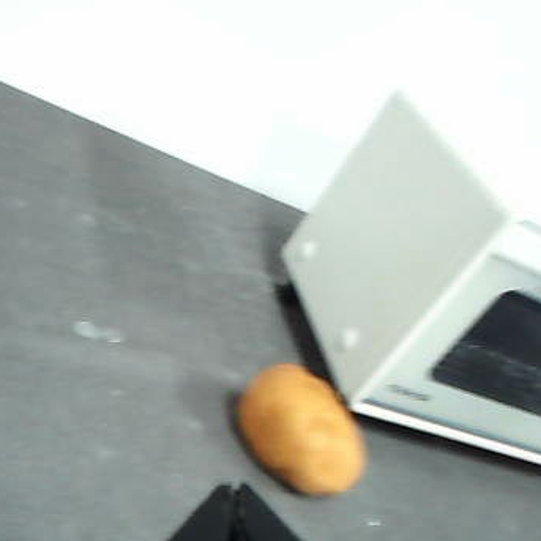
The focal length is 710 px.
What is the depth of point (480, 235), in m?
0.449
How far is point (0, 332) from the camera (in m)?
0.424
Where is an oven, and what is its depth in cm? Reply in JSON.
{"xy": [505, 352], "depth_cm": 51.0}
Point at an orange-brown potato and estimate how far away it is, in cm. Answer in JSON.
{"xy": [300, 431], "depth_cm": 43.8}
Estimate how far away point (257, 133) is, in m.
0.764
